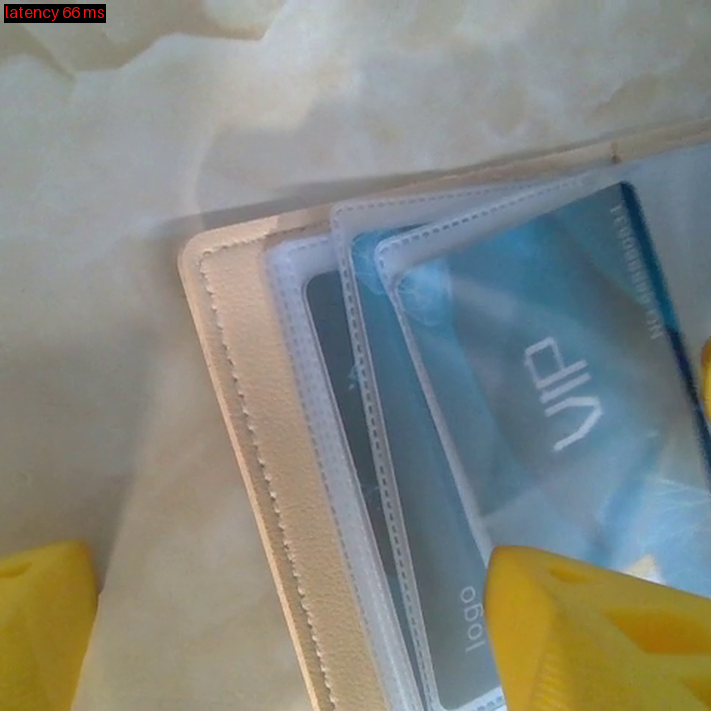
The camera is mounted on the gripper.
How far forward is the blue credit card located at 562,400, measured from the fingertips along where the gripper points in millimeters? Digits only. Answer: 26
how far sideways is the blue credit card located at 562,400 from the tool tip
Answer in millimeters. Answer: 51 right
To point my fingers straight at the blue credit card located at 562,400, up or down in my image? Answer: up
